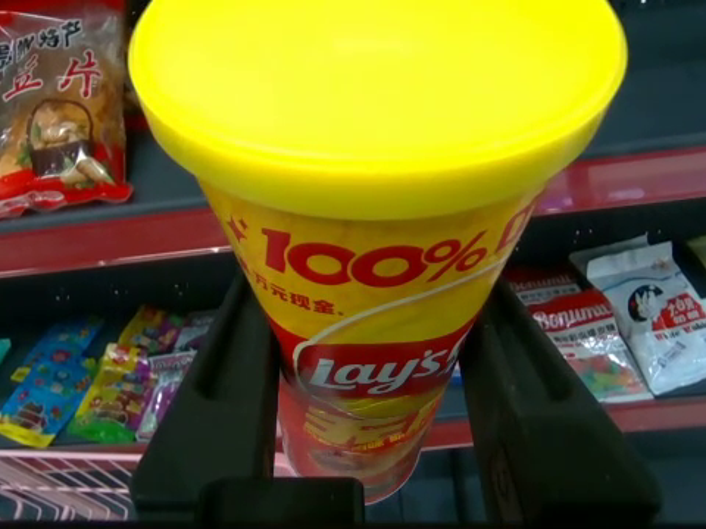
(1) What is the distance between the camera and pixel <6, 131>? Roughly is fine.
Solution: 0.43 metres.
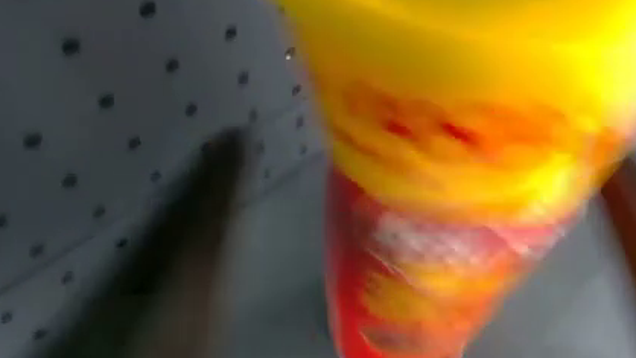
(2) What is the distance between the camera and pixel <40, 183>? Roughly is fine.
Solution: 0.21 metres.
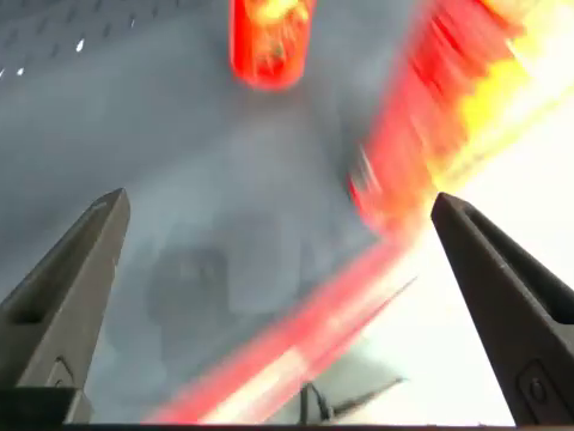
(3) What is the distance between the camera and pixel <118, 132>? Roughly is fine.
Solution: 0.30 metres.
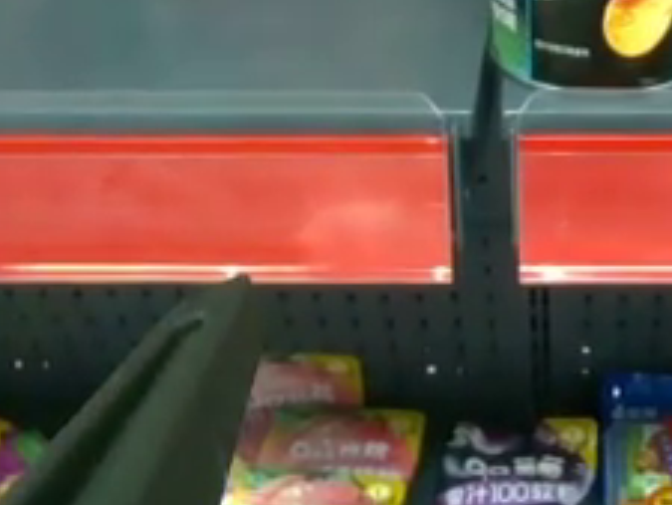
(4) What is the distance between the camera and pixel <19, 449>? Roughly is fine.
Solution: 0.76 metres.
